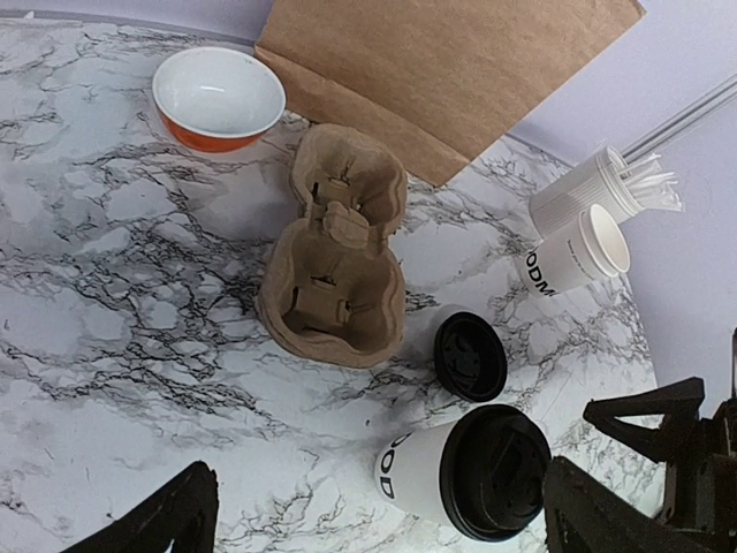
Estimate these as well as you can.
**Side offset from my fingertips to the cup near column 587, row 250, in centimetres?**
23.3 right

**Along the tool's pointing axis, how far past the tip is the black lid near column 469, row 351, in centimetres? Number only.**
25.8

**How far do I shift left or right to line up with the black lid near column 469, row 351, in centimetres?**
9.3 right

**how far forward along the approach axis is the cup near column 587, row 250 relative to the finger tips
I need it in centimetres. Number only.**
30.5

